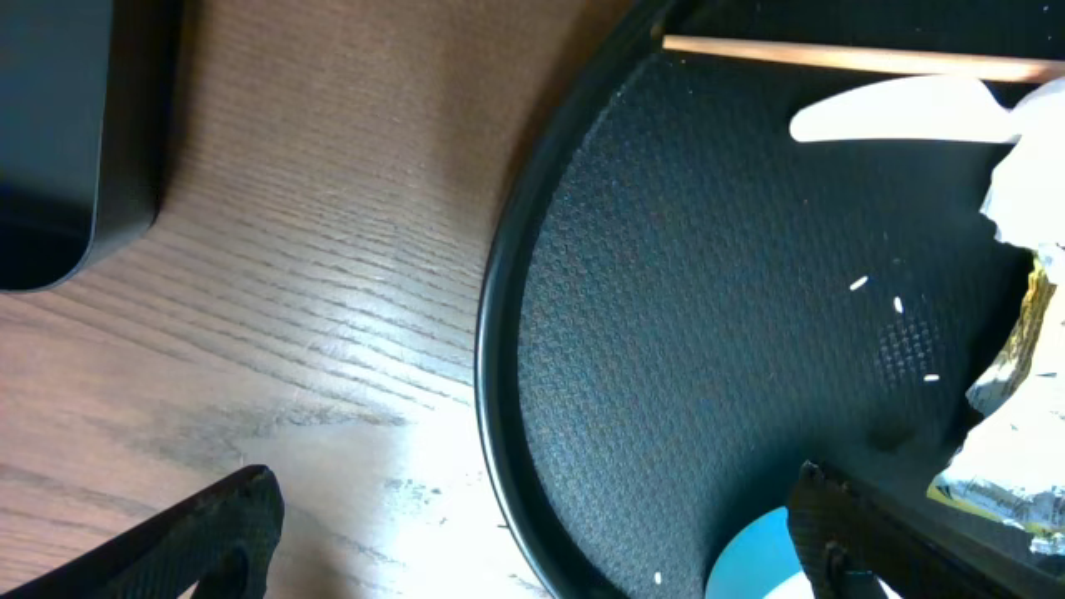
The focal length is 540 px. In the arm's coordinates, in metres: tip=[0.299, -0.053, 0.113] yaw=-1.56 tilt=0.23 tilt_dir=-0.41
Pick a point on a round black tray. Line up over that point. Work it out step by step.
Round black tray: at (693, 365)
Spot straight below the gripper: (506, 320)
Gap right in the image ≈ 0.078 m
Gap up in the image ≈ -0.024 m
Image right, in the arm's axes = (cos(yaw), sin(yaw)) = (cos(-1.56), sin(-1.56)) = (0.011, -1.000)
Image up, in the arm's axes = (-sin(yaw), cos(yaw)) = (1.000, 0.011)
Move = gap right * image right + gap up * image up = 0.078 * (0.011, -1.000) + (-0.024) * (1.000, 0.011) = (-0.023, -0.078) m
New position = tip + move = (0.299, -0.053) + (-0.023, -0.078) = (0.276, -0.131) m
Length of the move = sqrt((-0.023)^2 + (-0.078)^2) = 0.081 m
Lined up before the move (within 0.02 m)? 0.081 >= 0.02, so no
